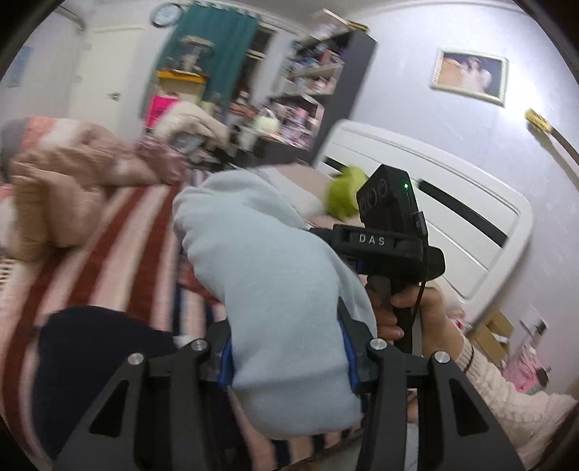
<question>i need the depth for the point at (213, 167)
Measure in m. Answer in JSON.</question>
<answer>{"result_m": 1.821}</answer>
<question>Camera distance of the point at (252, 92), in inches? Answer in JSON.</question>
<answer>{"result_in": 99.3}</answer>
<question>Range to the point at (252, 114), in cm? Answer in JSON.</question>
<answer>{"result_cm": 256.1}</answer>
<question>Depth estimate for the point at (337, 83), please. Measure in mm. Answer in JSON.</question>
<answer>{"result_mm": 1368}</answer>
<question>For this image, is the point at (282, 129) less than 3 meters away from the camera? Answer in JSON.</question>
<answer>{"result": true}</answer>
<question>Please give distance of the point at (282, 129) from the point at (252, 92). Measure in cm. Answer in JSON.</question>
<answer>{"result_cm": 122.5}</answer>
